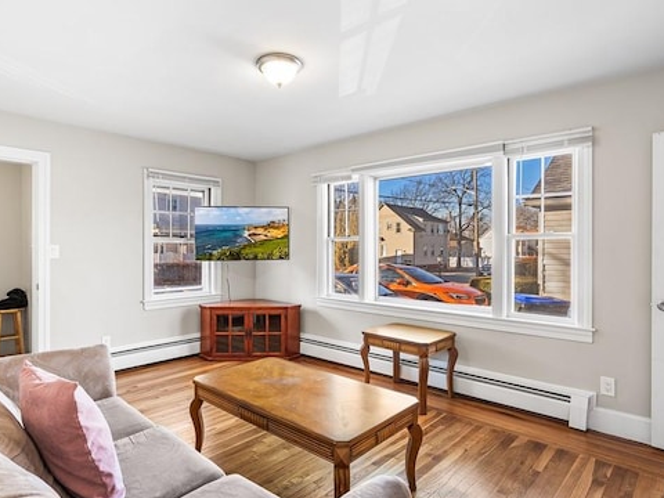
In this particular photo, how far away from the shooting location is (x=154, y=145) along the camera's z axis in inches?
168

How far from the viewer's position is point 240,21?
2065mm

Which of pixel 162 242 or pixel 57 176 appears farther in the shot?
pixel 162 242

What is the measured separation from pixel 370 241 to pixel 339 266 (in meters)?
0.51

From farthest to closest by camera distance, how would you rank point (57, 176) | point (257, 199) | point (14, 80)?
point (257, 199) → point (57, 176) → point (14, 80)

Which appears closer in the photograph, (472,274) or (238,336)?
(472,274)

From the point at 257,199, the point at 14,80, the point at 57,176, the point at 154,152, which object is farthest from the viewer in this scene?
the point at 257,199

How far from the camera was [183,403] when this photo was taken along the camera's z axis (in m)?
3.19

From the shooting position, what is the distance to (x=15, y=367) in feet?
6.46

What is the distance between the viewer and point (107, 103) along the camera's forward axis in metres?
3.10

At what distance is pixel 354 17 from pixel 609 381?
2813 millimetres

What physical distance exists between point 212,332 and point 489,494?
3.13m

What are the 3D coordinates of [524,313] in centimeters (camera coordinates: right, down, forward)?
(150, 51, 335)

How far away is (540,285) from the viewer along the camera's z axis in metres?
3.28

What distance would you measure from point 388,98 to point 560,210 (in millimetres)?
1524

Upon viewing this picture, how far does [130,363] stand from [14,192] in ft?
7.89

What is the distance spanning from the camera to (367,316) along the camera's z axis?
13.8 feet

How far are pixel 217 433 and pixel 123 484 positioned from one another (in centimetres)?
142

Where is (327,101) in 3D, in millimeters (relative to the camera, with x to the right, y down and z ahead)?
(-47, -1141, 3207)

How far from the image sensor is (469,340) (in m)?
3.51

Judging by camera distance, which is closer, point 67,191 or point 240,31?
point 240,31

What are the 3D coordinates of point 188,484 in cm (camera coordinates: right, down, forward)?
(-51, 84, 144)

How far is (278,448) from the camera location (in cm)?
253
